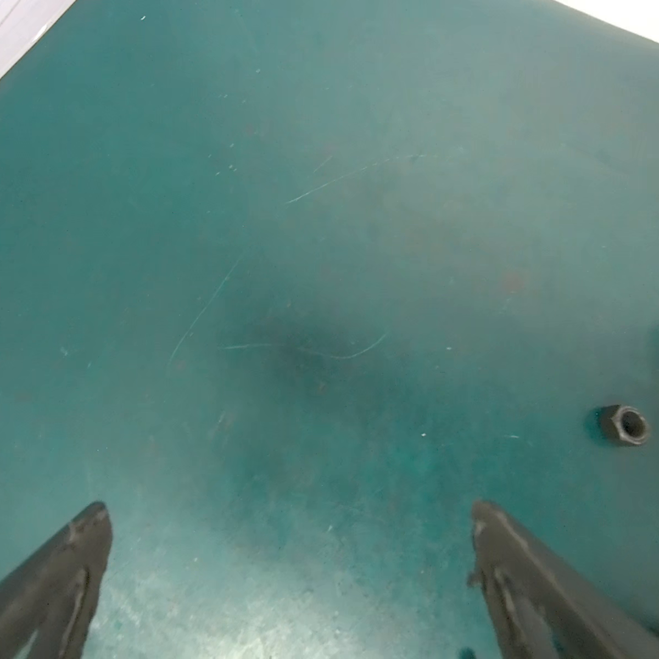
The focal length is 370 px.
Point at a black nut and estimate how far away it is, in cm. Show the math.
Position in the image: (623, 424)
Edge pixels: (600, 425), (648, 425)
Size in pixels = 648 - 600 = 48 px
True size ≈ 2.8 cm
Distance = focal length · true size / size in pixels = 370 · 2.8 / 48 = 21.6 cm
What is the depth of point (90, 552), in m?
0.09
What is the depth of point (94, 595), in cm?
8.8
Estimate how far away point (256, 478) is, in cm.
20.7
